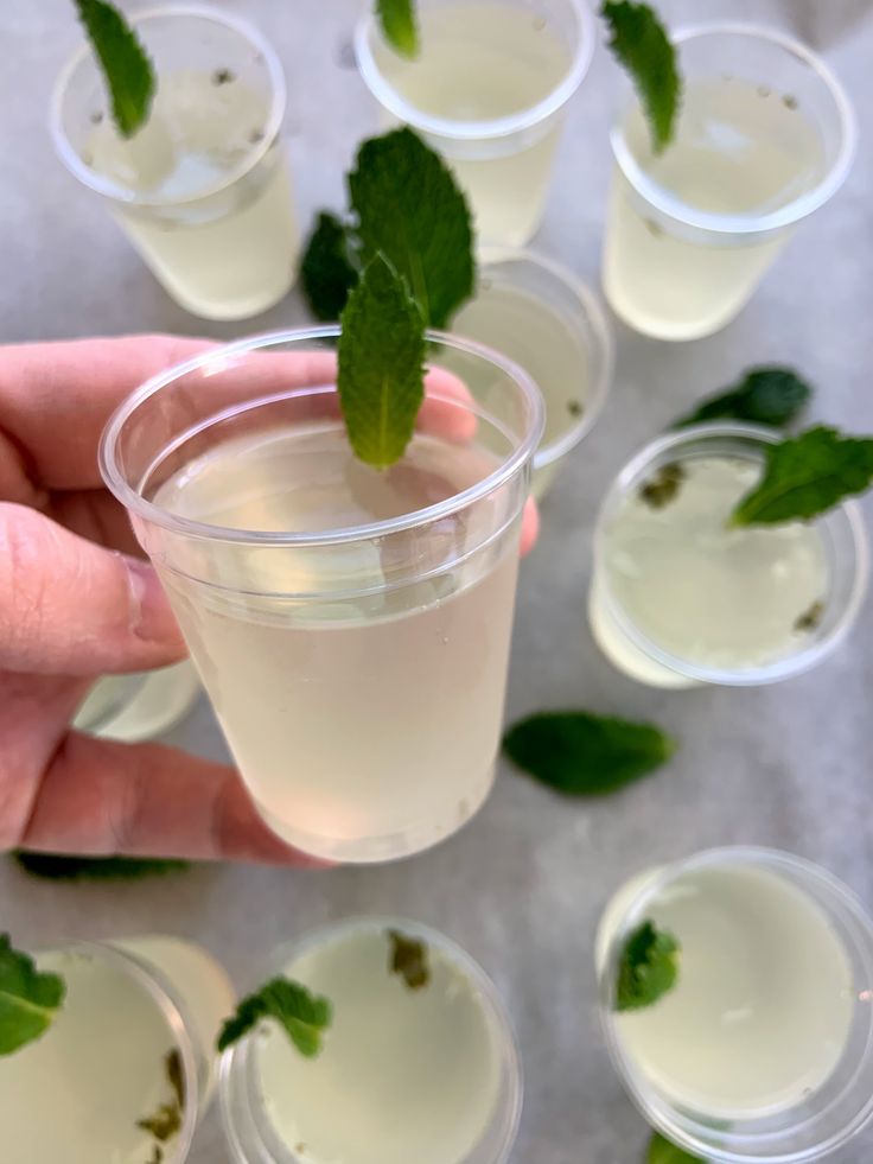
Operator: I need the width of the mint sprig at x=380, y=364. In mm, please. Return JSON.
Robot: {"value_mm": 11}
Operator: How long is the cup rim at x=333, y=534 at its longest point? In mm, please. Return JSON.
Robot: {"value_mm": 56}
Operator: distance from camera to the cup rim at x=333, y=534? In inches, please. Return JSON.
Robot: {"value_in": 7.5}
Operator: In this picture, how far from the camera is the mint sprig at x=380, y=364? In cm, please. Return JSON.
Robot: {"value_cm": 21.0}
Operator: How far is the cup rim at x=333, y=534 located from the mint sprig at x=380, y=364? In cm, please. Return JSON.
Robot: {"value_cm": 3.1}
